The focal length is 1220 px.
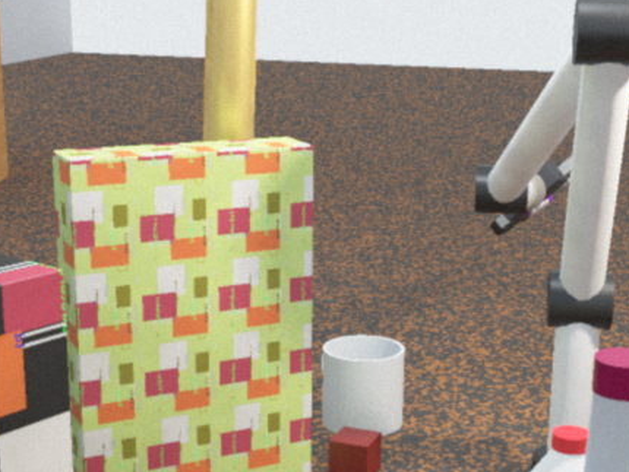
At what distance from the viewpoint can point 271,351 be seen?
3.443 ft

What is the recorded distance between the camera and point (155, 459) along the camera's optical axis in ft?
3.35

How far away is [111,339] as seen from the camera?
0.98 meters

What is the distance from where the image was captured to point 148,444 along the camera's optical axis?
1.02m

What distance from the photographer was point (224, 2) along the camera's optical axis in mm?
1053

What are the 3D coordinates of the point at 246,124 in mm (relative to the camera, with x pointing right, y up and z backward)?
(-59, 97, -1084)

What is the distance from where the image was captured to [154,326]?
1.00 metres

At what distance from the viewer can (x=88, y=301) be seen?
0.97m

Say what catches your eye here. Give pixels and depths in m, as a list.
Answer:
- block (354,455): 1.139 m

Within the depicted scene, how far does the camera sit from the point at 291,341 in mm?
1056
